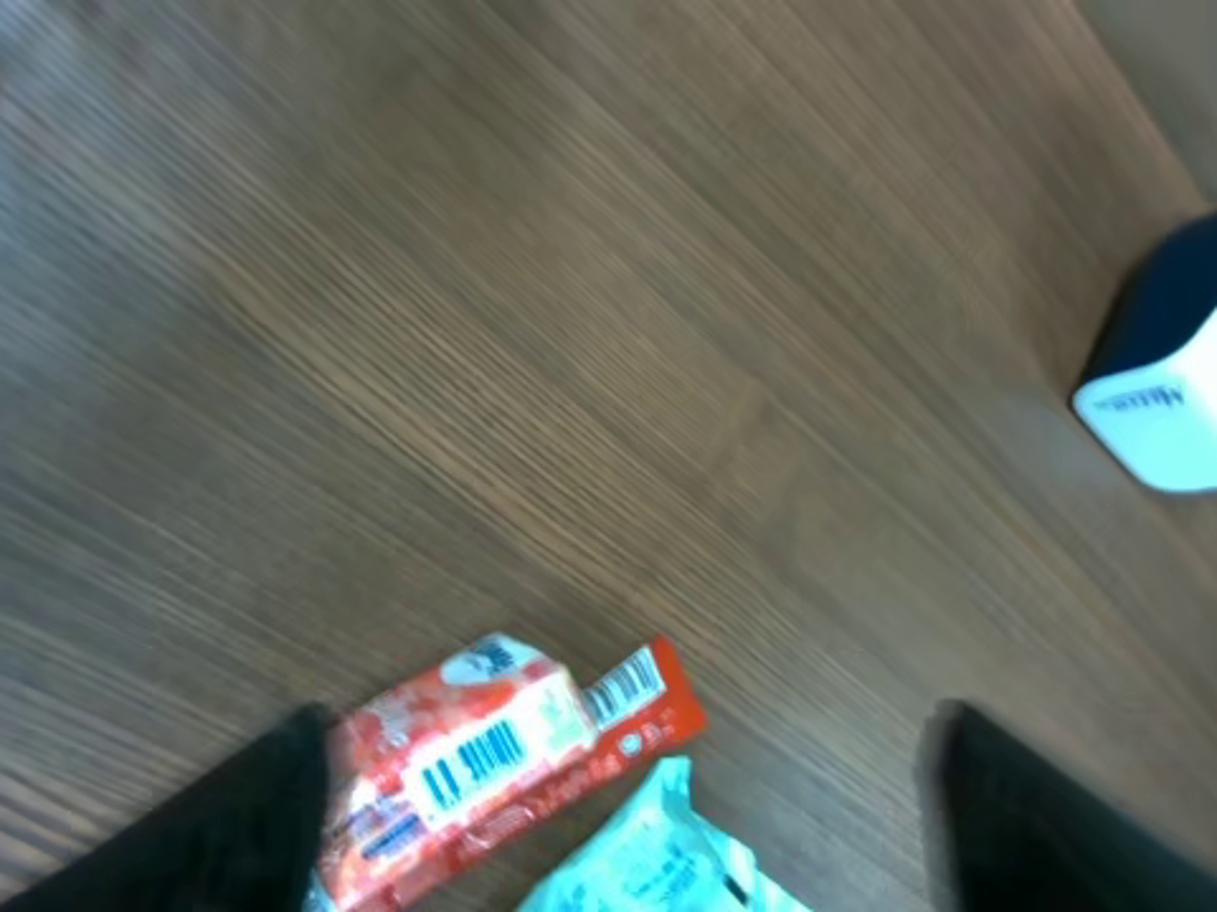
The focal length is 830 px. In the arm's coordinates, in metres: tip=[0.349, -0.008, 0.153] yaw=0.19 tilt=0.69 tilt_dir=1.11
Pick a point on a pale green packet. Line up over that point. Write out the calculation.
Pale green packet: at (657, 862)
Spot straight below the gripper: (383, 608)
Offset right in the picture: about 0.081 m
Offset up in the picture: about -0.079 m
Picture right, in the arm's axes = (cos(yaw), sin(yaw)) = (cos(0.19), sin(0.19)) = (0.982, 0.189)
Picture up, in the arm's axes = (-sin(yaw), cos(yaw)) = (-0.189, 0.982)
Move = offset right * picture right + offset up * picture up = 0.081 * (0.982, 0.189) + (-0.079) * (-0.189, 0.982) = (0.094, -0.062) m
New position = tip + move = (0.349, -0.008) + (0.094, -0.062) = (0.443, -0.070) m
Distance to move = sqrt(0.094^2 + (-0.062)^2) = 0.113 m
Lined up before the move (within 0.02 m)? 0.113 >= 0.02, so no
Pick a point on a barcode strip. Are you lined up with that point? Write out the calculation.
Barcode strip: at (624, 692)
Spot straight below the gripper: (383, 608)
Offset right in the picture: about 0.076 m
Offset up in the picture: about -0.029 m
Picture right, in the arm's axes = (cos(yaw), sin(yaw)) = (cos(0.19), sin(0.19)) = (0.982, 0.189)
Picture up, in the arm's axes = (-sin(yaw), cos(yaw)) = (-0.189, 0.982)
Move = offset right * picture right + offset up * picture up = 0.076 * (0.982, 0.189) + (-0.029) * (-0.189, 0.982) = (0.080, -0.014) m
New position = tip + move = (0.349, -0.008) + (0.080, -0.014) = (0.429, -0.022) m
Distance to move = sqrt(0.080^2 + (-0.014)^2) = 0.081 m
Lined up (within 0.02 m)? 0.081 >= 0.02, so no
